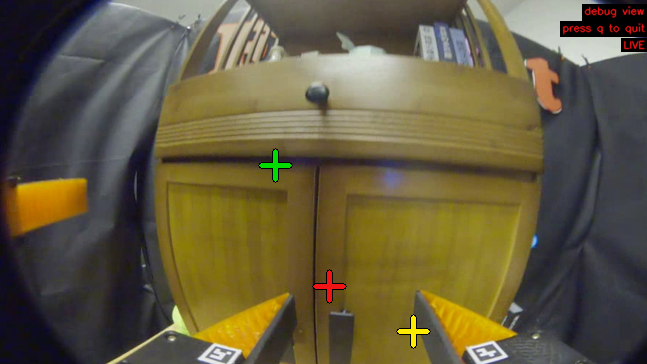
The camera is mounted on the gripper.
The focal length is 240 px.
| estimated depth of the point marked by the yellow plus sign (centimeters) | 25.9 |
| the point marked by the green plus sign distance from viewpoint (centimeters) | 29.6 |
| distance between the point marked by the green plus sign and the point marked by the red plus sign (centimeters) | 19.5 |
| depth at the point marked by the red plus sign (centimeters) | 28.4 |
